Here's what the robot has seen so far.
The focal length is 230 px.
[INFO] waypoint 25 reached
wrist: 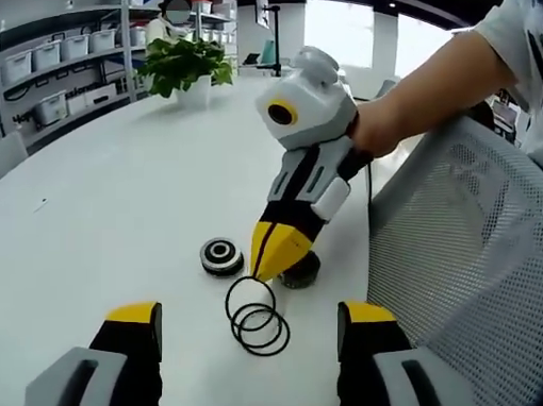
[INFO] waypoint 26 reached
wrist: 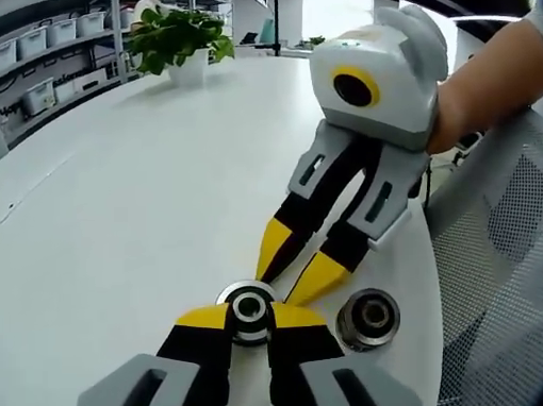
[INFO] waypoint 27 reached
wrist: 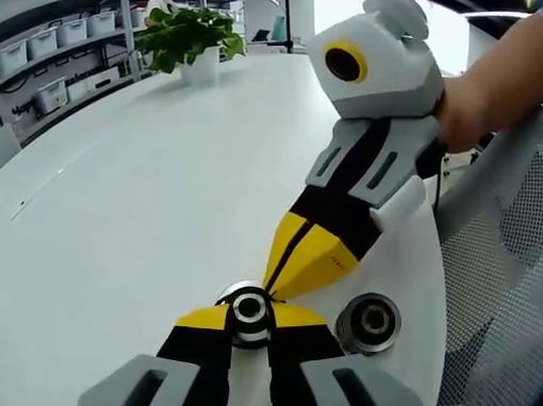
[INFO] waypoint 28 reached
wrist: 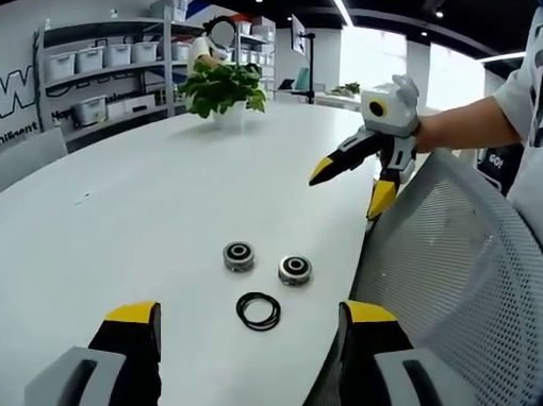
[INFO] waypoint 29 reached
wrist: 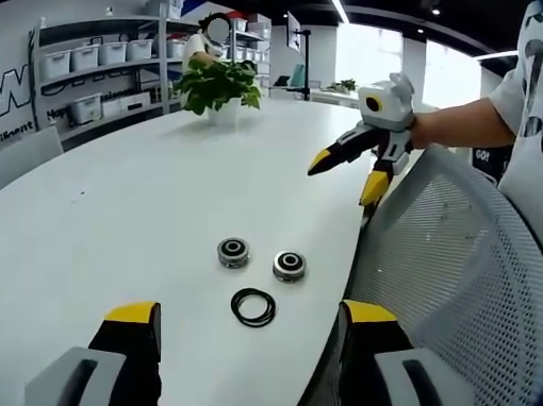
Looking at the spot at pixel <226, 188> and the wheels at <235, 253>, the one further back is the spot at pixel <226, 188>.
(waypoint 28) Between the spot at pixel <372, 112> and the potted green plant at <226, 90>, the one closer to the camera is the spot at pixel <372, 112>.
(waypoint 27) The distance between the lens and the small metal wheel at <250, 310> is 127mm.
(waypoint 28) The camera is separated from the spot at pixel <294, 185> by 498mm.
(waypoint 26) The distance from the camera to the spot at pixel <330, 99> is 118mm.
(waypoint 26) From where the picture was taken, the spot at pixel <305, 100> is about 509mm away.
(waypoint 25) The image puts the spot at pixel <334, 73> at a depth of 156mm.
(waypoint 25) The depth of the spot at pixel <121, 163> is 413mm.
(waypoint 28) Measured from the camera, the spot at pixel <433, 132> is 274mm away.
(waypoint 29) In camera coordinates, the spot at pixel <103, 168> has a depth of 542mm.
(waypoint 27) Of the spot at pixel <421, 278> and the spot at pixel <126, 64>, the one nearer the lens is the spot at pixel <421, 278>.
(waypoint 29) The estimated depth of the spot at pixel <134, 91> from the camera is 2195mm.
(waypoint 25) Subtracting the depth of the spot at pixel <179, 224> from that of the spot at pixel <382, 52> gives 3503mm.
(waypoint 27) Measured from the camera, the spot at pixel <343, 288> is 153mm away.
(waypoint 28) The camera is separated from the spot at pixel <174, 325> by 207mm.
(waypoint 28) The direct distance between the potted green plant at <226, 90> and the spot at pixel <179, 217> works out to 620mm.
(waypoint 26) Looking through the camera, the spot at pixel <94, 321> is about 114mm away.
